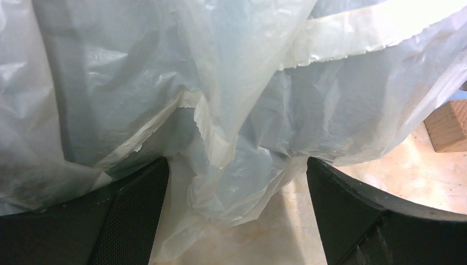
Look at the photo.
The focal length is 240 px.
Quick sanity check: is the trash bag at (114, 111) closer than 4 centimetres to the end effector tips?
nope
